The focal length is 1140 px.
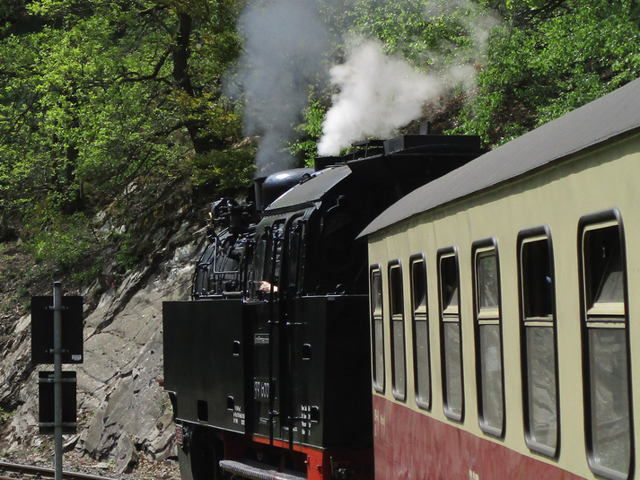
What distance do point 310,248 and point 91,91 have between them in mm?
14938

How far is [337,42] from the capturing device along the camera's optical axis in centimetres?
2072

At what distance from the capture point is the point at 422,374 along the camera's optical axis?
7262 millimetres

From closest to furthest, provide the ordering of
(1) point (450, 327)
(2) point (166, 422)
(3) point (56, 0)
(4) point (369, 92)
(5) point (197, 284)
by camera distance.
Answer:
(1) point (450, 327) → (5) point (197, 284) → (4) point (369, 92) → (2) point (166, 422) → (3) point (56, 0)

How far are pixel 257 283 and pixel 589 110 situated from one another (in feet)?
19.7

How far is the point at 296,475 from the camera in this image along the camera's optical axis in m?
9.98

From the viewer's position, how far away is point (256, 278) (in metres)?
10.7

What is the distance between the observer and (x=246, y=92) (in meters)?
21.5

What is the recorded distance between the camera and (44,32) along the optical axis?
2874 cm

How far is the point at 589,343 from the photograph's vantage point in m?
4.24

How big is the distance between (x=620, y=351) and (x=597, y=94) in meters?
9.07

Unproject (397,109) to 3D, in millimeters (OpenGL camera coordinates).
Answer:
(1055, 1792, -15906)

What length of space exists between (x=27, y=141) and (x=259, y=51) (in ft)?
22.0

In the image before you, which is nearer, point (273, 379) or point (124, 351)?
point (273, 379)

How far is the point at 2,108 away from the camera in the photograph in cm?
2638

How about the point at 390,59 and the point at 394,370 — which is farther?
the point at 390,59

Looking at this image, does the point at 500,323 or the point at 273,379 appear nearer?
the point at 500,323

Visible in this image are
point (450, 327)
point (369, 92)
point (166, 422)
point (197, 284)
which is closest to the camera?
point (450, 327)

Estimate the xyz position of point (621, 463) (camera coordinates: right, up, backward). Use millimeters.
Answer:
(1036, -769, -3921)

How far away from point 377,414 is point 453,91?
31.1 ft

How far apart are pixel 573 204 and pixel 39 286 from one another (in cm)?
2337

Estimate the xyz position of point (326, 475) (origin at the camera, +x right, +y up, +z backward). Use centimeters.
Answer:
(5, -193, -928)

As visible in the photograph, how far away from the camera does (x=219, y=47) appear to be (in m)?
22.0
